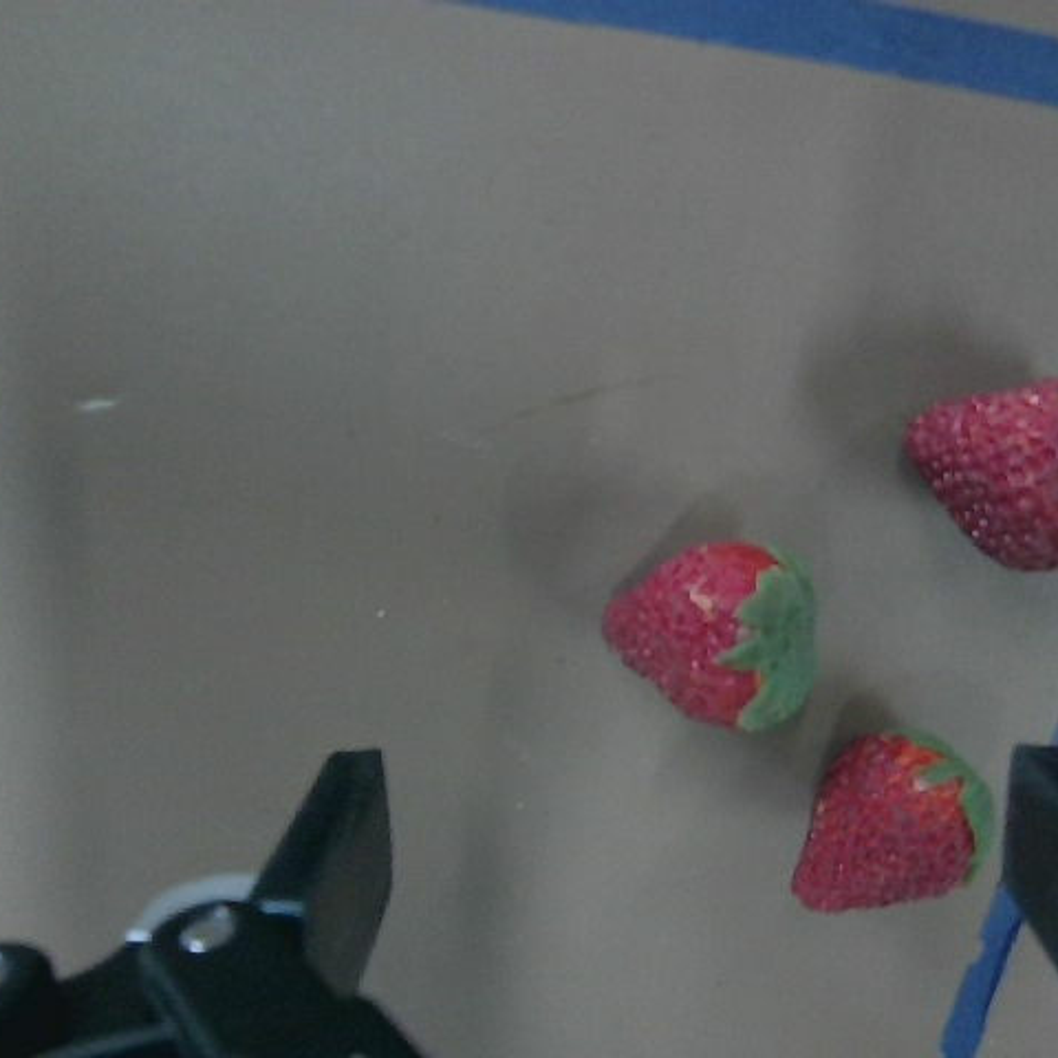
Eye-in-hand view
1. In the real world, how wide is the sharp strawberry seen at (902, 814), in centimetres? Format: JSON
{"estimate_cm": 2.9}
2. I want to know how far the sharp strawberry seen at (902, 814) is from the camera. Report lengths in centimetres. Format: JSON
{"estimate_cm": 17.9}
